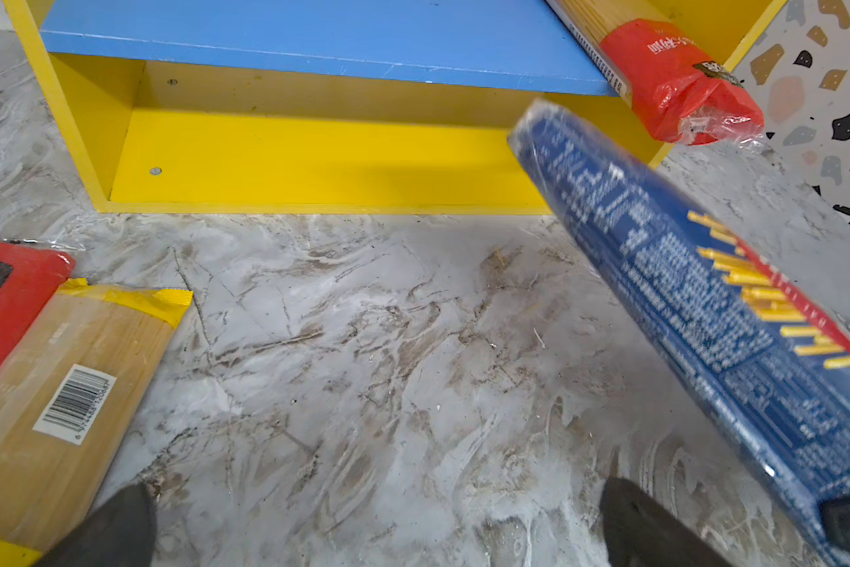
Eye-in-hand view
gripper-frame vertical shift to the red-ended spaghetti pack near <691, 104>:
0.042 metres up
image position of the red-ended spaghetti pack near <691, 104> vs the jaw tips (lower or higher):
higher
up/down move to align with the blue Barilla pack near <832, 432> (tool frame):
0.046 metres down
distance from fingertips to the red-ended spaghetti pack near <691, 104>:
0.324 metres
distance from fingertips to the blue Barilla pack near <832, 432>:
0.194 metres
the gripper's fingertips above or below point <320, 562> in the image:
above
